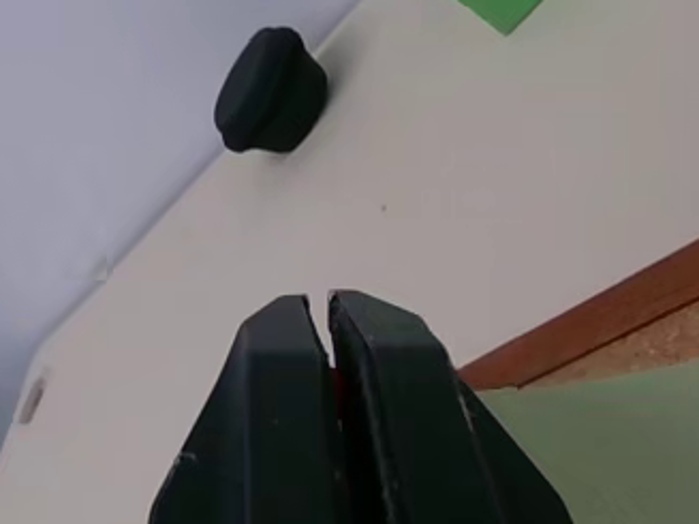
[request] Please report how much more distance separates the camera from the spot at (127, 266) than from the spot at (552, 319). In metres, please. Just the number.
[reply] 0.497
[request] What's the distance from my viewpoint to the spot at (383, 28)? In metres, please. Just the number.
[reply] 0.528
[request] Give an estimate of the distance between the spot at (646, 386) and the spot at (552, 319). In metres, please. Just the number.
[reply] 0.143
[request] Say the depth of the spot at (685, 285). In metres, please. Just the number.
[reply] 0.234
